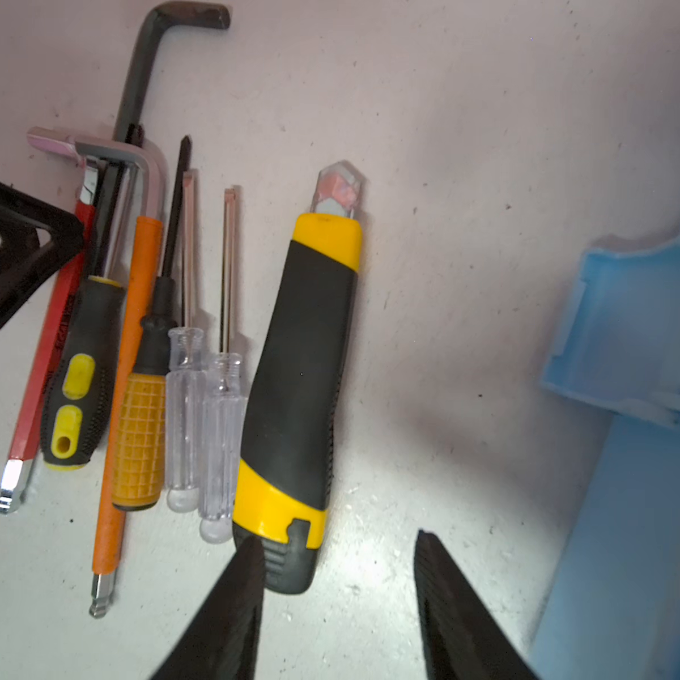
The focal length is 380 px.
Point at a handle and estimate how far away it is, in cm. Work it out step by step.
Location: (284, 473)
Edges: (249, 396), (334, 407)
Span in the image = sqrt((334 - 249)^2 + (407 - 396)^2) = 86 px
Physical span: about 3.5 cm
Distance = focal length * physical span / span in the image = 380 * 3.5 / 86 = 15.5 cm
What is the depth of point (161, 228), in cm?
18.5
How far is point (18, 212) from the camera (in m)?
0.157
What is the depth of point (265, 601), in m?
0.167
